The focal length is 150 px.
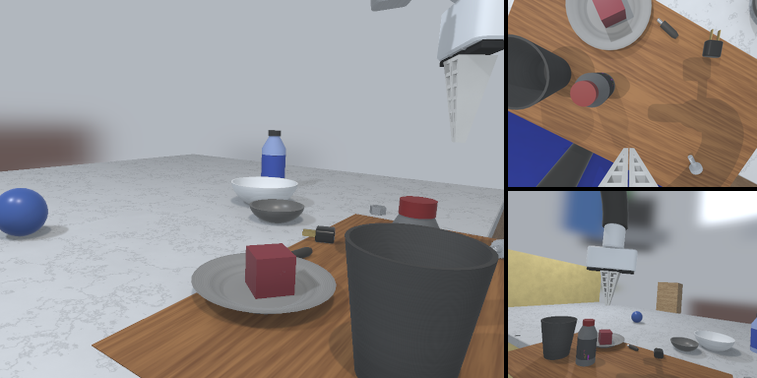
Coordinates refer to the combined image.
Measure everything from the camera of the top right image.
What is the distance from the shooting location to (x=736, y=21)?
25.8 centimetres

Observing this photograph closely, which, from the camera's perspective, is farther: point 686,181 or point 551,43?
point 686,181

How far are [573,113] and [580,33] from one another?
145 mm

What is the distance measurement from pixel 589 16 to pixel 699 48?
0.664 feet

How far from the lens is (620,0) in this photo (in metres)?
0.213

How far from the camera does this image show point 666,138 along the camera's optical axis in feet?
0.948

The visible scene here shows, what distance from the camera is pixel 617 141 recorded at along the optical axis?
29.0cm

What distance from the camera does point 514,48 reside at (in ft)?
0.660

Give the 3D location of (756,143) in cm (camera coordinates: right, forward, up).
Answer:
(24.5, 29.0, -9.8)

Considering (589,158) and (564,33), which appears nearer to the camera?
(564,33)

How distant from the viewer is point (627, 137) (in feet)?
0.949

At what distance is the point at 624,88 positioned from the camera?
27.5cm

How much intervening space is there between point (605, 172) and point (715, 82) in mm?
550

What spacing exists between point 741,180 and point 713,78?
1180 millimetres

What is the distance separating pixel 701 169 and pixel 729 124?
10.1 centimetres

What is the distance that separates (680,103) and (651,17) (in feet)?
0.536

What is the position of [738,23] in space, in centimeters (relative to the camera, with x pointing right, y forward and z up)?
(18.6, 25.8, 12.4)

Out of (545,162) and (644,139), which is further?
(545,162)

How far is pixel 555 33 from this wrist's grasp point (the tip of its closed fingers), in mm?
246

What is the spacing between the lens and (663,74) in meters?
0.271

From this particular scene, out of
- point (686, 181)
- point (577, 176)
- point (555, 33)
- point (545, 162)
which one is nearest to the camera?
point (555, 33)

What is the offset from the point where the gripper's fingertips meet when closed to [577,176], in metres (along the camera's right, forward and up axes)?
(-0.153, 0.288, -0.183)

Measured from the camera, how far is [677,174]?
300 mm

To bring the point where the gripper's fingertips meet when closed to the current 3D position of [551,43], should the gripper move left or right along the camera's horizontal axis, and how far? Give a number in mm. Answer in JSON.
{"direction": "left", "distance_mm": 142}

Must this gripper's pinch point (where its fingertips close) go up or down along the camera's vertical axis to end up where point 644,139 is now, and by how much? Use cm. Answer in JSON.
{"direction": "down", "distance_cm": 3.8}

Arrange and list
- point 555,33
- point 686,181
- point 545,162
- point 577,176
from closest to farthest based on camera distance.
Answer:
1. point 555,33
2. point 686,181
3. point 577,176
4. point 545,162

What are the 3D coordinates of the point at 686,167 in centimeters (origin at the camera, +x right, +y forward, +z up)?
(10.9, 29.8, -15.0)
